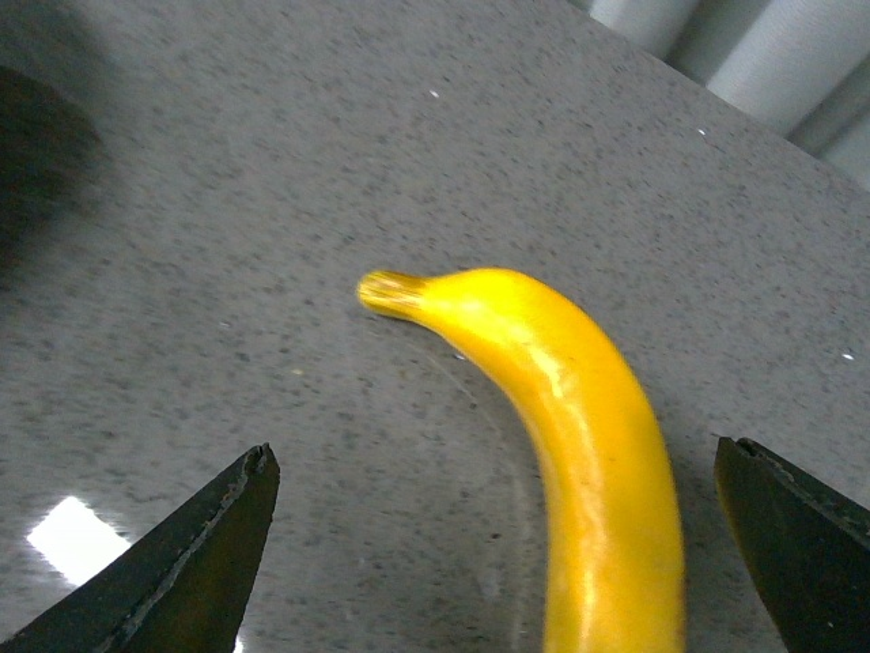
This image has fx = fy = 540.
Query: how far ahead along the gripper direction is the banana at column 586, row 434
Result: 1.9 inches.
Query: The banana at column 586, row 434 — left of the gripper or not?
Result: nope
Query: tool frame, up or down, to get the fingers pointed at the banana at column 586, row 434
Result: Down.
